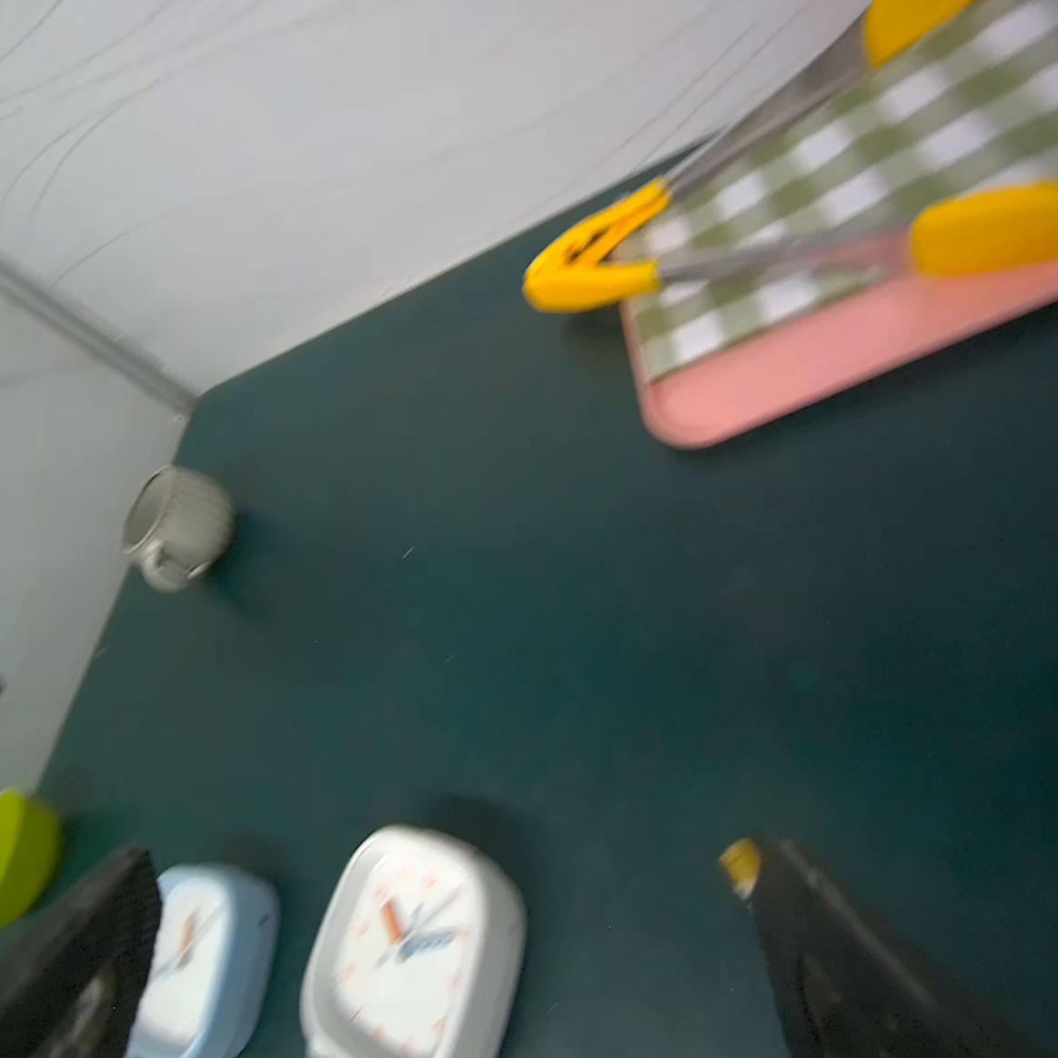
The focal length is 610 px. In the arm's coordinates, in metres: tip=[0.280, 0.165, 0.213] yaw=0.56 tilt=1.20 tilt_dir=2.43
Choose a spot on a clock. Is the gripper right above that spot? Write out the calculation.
Clock: at (414, 964)
Going straight down, the gripper lands at: (777, 970)
Offset right in the image ≈ -0.147 m
Offset up in the image ≈ 0.003 m
Image right, in the arm's axes = (cos(yaw), sin(yaw)) = (cos(0.56), sin(0.56)) = (0.847, 0.531)
Image up, in the arm's axes = (-sin(yaw), cos(yaw)) = (-0.531, 0.847)
Move = offset right · image right + offset up · image up = -0.147 · (0.847, 0.531) + 0.003 · (-0.531, 0.847) = (-0.126, -0.076) m
Goal = tip + move = (0.280, 0.165) + (-0.126, -0.076) = (0.154, 0.089) m
Distance to move = √((-0.126)² + (-0.076)²) = 0.147 m
Lined up (within 0.02 m)? 0.147 ≥ 0.02, so no
